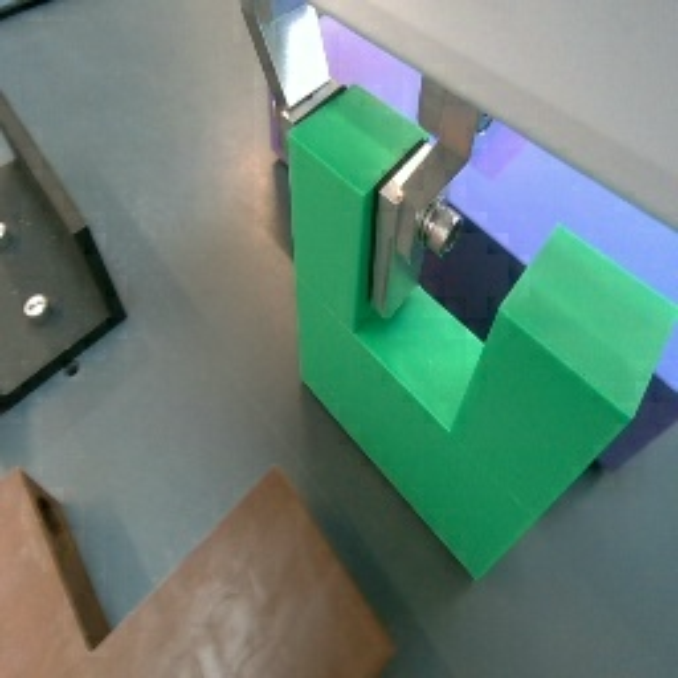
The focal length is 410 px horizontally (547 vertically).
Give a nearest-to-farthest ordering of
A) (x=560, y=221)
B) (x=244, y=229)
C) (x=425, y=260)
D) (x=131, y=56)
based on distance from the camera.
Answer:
(x=560, y=221), (x=425, y=260), (x=244, y=229), (x=131, y=56)

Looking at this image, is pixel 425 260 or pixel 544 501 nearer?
pixel 544 501

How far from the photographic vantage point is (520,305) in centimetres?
9.6

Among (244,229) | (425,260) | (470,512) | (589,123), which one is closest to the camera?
(589,123)

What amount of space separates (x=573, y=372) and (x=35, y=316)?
21.9cm

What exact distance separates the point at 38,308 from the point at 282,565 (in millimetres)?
153

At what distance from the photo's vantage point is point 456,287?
202mm

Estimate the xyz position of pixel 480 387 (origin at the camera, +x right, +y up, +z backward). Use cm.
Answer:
(4.1, -1.0, -11.3)

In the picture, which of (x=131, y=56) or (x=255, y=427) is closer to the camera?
(x=255, y=427)

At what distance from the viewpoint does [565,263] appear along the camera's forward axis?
0.101 m

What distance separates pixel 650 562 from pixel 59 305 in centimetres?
28.2

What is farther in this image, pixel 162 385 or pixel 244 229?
pixel 244 229

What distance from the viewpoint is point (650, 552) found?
0.173 m

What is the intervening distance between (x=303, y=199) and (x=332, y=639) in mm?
103

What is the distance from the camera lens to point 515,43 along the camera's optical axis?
0.208 feet

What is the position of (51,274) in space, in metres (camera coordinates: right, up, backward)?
(-0.145, 0.025, -0.212)

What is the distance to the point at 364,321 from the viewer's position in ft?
0.491

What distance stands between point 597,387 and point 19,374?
222 millimetres

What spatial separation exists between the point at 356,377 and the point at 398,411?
0.80 inches

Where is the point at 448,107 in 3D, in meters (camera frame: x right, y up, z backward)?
(0.029, 0.043, -0.101)

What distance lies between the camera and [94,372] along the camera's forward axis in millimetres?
195

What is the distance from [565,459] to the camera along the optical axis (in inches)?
3.91

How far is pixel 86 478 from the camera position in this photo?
174 millimetres
